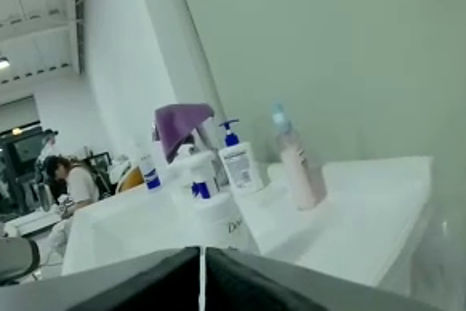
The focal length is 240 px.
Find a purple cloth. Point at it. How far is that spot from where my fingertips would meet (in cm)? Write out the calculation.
Where the fingertips would meet: at (192, 243), depth ≈ 10.7 cm
Purple cloth: at (176, 119), depth ≈ 64.2 cm
Ahead = object depth - fingertip depth = 64.2 - 10.7 = 53.5 cm
Right of the fingertips ≈ -7.6 cm
Down from the fingertips ≈ -7.9 cm
Distance = sqrt(ahead^2 + right^2 + down^2) = sqrt(53.5^2 + (-7.6)^2 + (-7.9)^2) = 54.6 cm
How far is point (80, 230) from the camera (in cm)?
66.7
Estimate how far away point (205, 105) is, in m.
0.645
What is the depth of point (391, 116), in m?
0.467
